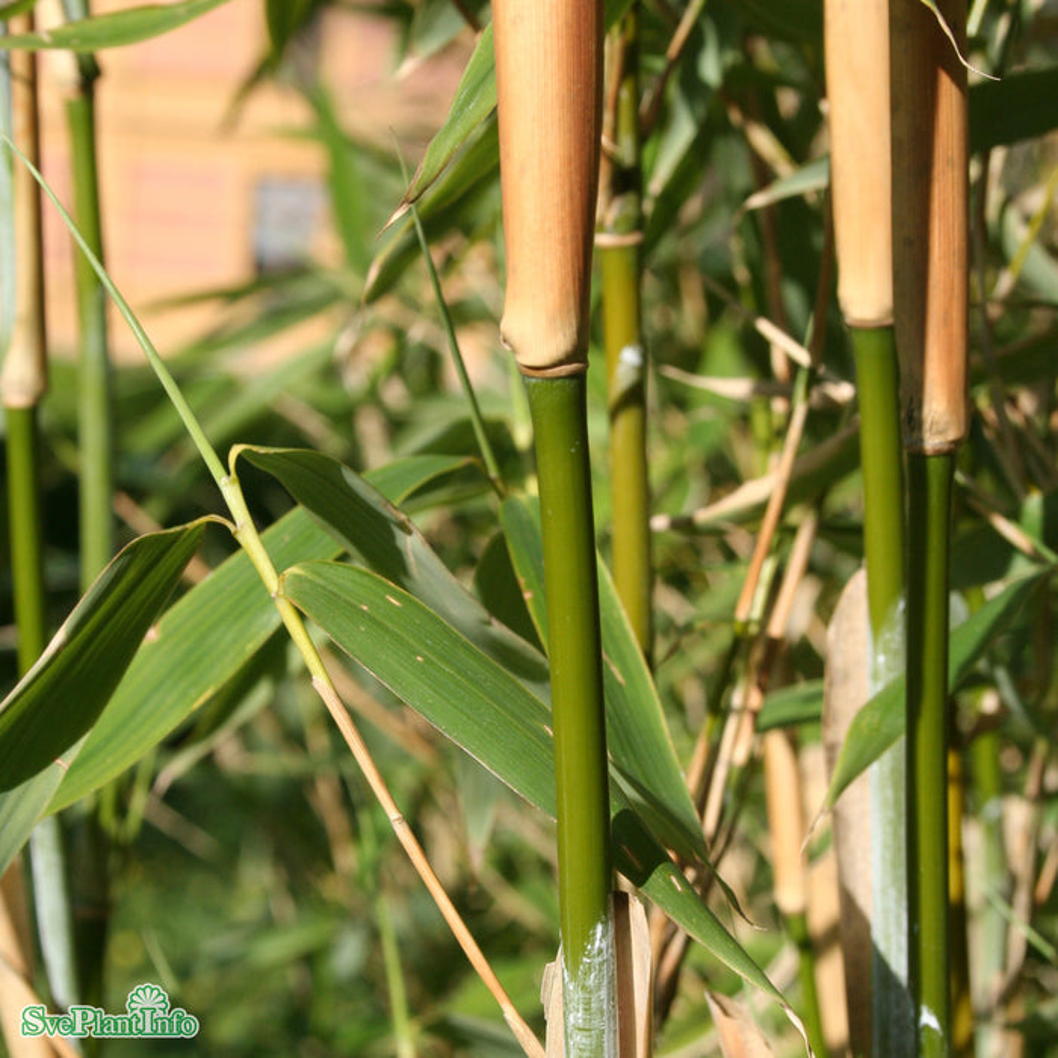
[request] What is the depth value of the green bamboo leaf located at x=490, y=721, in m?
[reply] 0.406 metres from the camera.
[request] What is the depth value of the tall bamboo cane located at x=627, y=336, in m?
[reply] 0.490 metres from the camera.
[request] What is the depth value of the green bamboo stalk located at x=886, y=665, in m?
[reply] 0.442 metres from the camera.
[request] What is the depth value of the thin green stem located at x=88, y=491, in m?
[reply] 0.560 metres from the camera.
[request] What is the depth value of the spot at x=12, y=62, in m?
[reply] 0.537 metres from the camera.
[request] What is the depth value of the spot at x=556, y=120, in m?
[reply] 0.349 metres from the camera.
